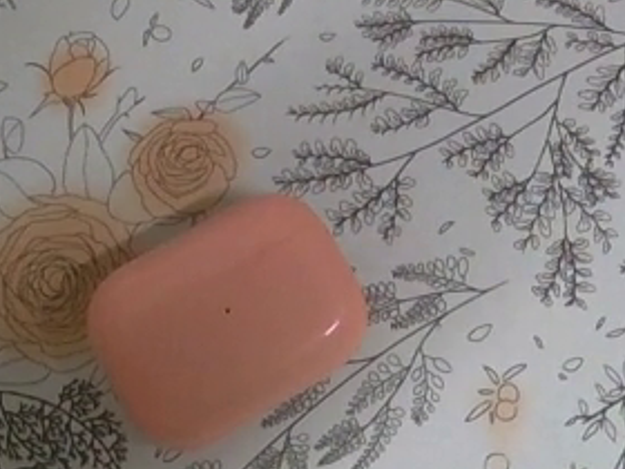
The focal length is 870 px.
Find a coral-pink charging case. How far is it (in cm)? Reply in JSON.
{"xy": [233, 318], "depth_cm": 19.1}
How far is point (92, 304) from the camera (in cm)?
19.5
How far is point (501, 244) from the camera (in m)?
0.22
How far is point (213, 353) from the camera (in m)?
0.19
